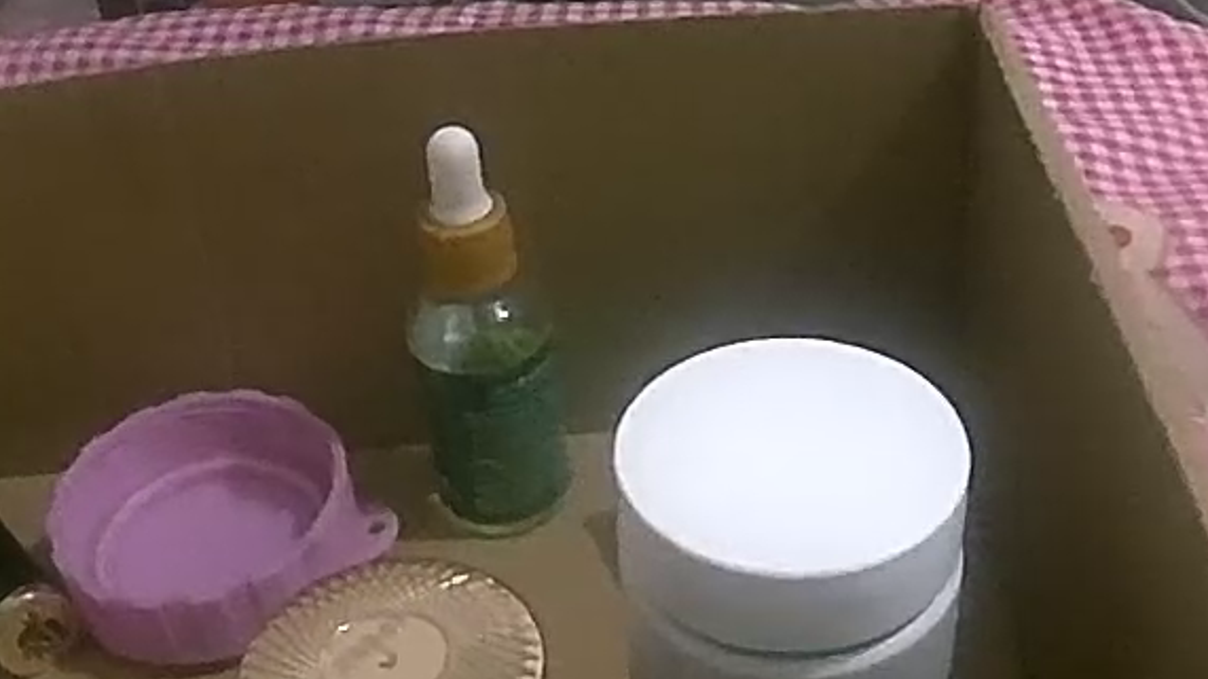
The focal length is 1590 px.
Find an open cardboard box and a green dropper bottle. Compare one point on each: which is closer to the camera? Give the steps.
Open cardboard box: at (1179, 519), depth ≈ 21.1 cm
Green dropper bottle: at (485, 392), depth ≈ 33.6 cm
Depths: 21.1 < 33.6
Closer: open cardboard box
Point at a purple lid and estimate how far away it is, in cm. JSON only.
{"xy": [210, 529], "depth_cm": 35.8}
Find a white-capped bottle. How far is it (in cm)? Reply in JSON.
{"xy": [792, 603], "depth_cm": 20.7}
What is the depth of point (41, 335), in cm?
36.1
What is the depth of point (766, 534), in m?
0.209
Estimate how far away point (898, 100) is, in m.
0.331
